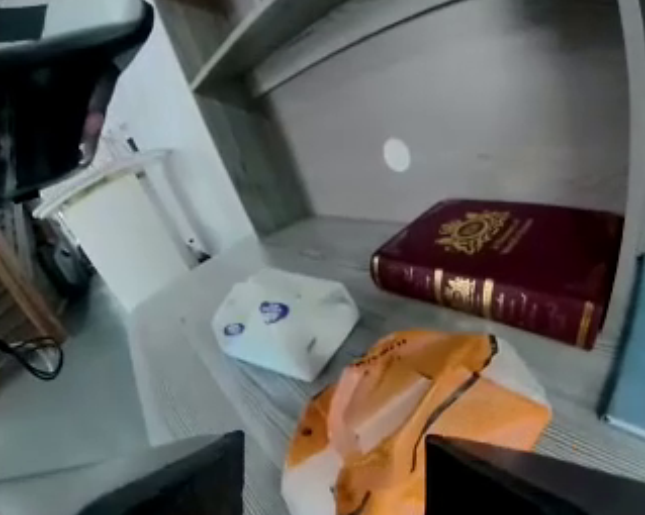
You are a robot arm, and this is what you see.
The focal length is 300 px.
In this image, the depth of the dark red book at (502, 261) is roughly 241 millimeters.
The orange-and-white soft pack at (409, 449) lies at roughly 121 millimeters from the camera.
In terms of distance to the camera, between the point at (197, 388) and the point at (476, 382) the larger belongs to the point at (197, 388).
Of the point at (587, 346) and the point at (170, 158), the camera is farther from the point at (170, 158).
